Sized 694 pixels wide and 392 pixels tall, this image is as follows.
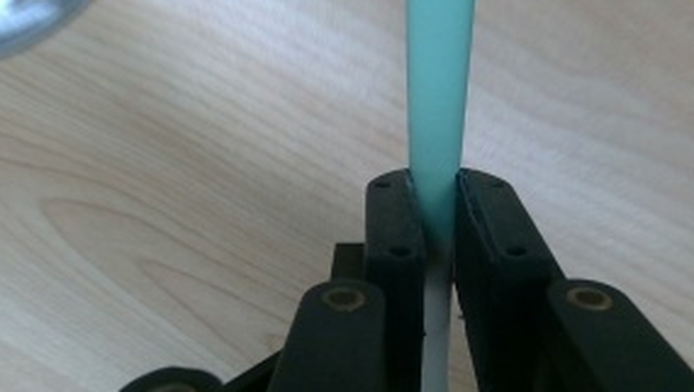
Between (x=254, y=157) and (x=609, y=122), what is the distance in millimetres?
120

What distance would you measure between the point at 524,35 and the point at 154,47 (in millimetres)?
125

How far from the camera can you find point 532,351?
0.256 feet

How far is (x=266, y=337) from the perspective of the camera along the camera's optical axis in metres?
0.181

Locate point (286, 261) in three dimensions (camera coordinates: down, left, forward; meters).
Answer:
(0.022, 0.020, 0.180)

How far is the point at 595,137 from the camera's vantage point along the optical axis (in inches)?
6.69

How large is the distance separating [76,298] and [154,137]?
0.199ft

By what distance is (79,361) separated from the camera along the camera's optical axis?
7.37 inches

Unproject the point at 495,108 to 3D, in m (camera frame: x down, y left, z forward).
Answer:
(-0.029, -0.050, 0.173)

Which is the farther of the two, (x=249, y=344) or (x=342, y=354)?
(x=249, y=344)

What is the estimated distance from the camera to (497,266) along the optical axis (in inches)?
2.97

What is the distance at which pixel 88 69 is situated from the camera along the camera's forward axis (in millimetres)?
185

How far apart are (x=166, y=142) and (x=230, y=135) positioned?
0.071 feet

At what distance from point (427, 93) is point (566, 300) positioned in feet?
0.127

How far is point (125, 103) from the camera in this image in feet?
0.604

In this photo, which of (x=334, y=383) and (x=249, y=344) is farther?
(x=249, y=344)

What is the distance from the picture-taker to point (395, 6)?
6.91 inches

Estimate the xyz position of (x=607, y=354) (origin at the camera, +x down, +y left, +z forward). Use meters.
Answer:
(0.018, -0.030, 0.059)

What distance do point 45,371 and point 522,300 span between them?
6.93 inches

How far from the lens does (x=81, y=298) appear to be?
0.613ft

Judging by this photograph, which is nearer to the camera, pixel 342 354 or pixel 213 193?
pixel 342 354
